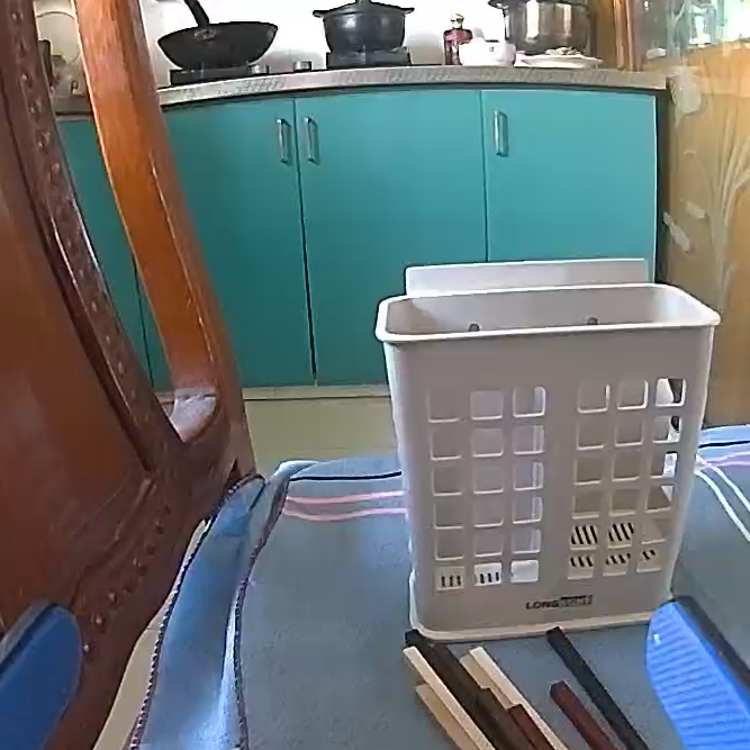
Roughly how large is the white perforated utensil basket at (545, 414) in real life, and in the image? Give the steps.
Physical size ≈ 16.1 cm
Edges: (544, 288), (576, 626)
Size in the image = √((576 − 544)² + (626 − 288)²) = 340 px
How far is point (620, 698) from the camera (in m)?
0.263
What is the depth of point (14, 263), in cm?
21.3
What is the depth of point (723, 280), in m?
1.186
